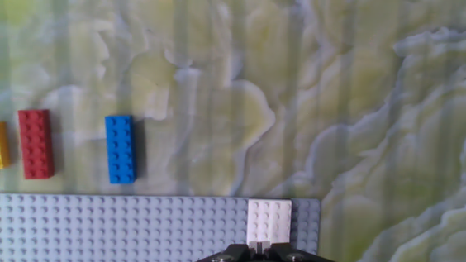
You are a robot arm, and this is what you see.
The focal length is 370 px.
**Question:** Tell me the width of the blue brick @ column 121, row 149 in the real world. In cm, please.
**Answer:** 1.8 cm

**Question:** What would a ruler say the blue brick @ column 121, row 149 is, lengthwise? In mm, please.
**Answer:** 47 mm

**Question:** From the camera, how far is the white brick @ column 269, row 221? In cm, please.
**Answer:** 27.9 cm

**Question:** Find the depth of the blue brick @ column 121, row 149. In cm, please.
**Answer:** 25.9 cm

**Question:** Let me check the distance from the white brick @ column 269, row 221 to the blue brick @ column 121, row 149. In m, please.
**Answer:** 0.118 m

